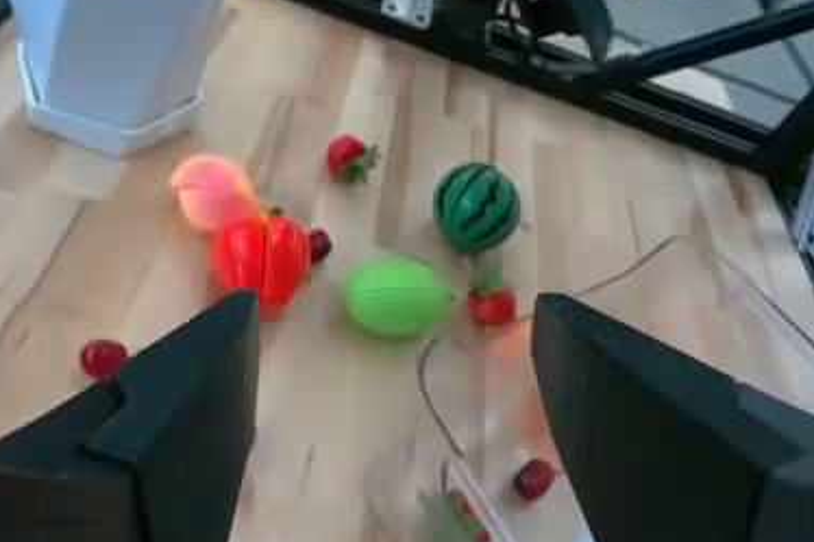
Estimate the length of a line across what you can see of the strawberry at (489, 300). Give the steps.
Physical size ~ 3.5 cm
Edge pixels: (476, 279), (504, 323)
Size in pixels = sqrt((504 - 476)**2 + (323 - 279)**2) = 52 px
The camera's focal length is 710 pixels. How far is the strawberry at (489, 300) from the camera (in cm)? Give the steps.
Distance = focal length * physical size / size in pixels = 710 * 3.5 / 52 = 47.8 cm
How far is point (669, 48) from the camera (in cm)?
67.5
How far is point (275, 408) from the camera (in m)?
0.391
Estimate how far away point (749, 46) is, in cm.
64.7
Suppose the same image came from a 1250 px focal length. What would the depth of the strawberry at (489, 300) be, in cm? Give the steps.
Distance = focal length * physical size / size in pixels = 1250 * 3.5 / 52 = 84.1 cm
